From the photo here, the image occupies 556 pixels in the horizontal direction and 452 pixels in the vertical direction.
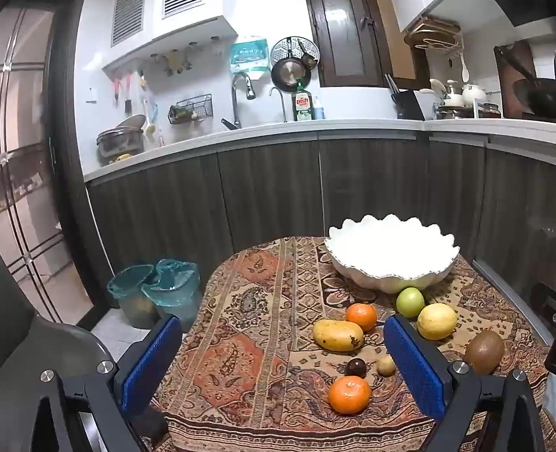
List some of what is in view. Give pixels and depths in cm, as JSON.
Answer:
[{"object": "green apple", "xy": [409, 302], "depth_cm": 32.2}, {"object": "small table", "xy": [246, 373], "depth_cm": 27.5}, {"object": "dark plum", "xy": [356, 366], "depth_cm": 24.7}, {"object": "lemon", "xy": [437, 321], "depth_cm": 25.9}, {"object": "white scalloped bowl", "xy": [390, 254], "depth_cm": 52.2}, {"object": "orange", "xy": [360, 316], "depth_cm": 31.3}]

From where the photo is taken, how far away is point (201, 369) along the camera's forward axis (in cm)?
28.3

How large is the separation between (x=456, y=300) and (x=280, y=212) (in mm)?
746

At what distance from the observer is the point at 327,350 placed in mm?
302

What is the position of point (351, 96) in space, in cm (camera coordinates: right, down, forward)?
(42.6, -77.6, 126.3)

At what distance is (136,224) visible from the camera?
3.596 ft

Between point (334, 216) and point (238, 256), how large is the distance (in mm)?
497

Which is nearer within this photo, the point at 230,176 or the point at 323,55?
the point at 230,176

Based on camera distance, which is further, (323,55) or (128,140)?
(323,55)

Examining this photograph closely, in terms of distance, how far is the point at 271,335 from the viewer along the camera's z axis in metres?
0.341

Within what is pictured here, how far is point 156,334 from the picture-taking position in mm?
85

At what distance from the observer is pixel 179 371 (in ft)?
0.913

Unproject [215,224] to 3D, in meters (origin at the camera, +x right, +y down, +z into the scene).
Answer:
(-0.274, -0.010, 1.043)

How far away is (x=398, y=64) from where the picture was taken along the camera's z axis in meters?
1.209

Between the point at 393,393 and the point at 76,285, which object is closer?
the point at 393,393

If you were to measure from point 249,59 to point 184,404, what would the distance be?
155.3 centimetres

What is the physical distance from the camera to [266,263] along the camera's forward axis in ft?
1.833

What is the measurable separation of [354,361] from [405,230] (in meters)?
0.397
